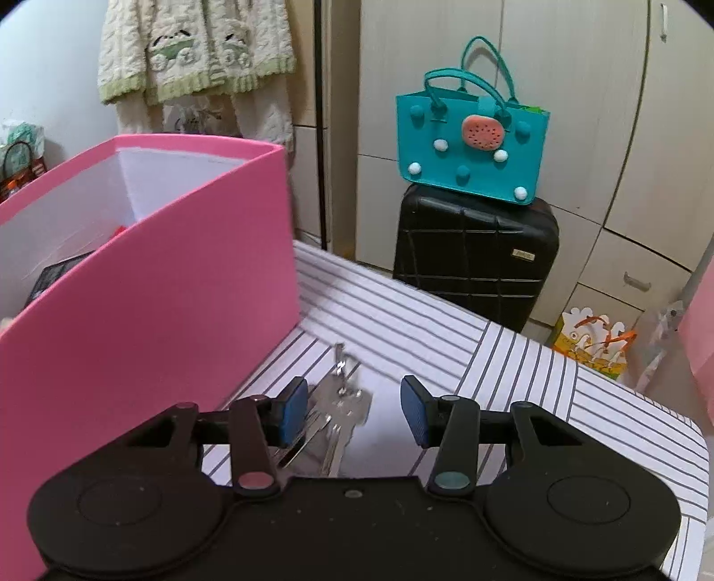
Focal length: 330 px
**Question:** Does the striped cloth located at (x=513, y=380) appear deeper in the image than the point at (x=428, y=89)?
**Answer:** nope

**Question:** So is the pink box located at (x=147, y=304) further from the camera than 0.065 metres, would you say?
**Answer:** yep

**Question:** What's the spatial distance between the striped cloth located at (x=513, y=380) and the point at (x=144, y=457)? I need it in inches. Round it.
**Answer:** roughly 7 inches

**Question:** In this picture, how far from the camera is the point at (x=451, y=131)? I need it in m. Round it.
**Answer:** roughly 0.57 metres

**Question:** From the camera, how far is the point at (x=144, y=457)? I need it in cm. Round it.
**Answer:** roughly 6 centimetres

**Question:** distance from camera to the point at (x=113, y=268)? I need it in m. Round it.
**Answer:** roughly 0.08 metres

